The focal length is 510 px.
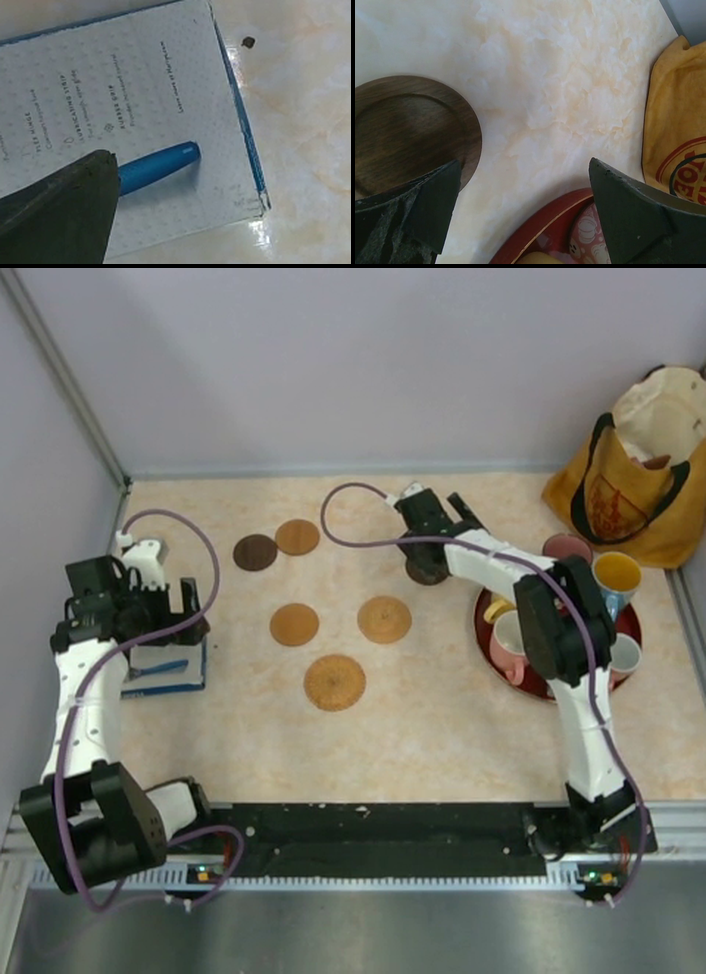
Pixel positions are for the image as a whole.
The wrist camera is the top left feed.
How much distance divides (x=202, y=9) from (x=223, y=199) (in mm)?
93

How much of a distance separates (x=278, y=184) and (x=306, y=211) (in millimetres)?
23

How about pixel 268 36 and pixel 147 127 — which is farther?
pixel 268 36

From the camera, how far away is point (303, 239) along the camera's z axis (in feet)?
0.95

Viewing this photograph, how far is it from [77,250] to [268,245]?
185mm

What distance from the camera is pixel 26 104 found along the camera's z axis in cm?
24.6

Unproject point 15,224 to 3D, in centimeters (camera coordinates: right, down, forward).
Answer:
(-2.8, 1.6, 9.9)

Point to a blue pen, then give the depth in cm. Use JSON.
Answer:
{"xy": [157, 165], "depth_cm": 24.8}

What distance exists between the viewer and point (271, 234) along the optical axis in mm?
290

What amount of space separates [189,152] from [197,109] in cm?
2.1

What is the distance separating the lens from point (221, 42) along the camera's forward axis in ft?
0.81

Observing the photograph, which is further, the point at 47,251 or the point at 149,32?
the point at 149,32

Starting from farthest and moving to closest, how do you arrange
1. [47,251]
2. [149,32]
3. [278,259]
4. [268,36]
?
[278,259], [268,36], [149,32], [47,251]

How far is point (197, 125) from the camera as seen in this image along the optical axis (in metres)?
0.25

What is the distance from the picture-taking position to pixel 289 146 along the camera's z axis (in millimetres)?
280

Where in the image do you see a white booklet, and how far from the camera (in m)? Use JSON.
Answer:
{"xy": [32, 122], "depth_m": 0.247}

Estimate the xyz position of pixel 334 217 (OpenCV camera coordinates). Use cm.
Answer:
(9.2, 5.0, 28.7)

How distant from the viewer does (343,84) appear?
27.4cm

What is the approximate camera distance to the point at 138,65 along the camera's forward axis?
0.24 meters
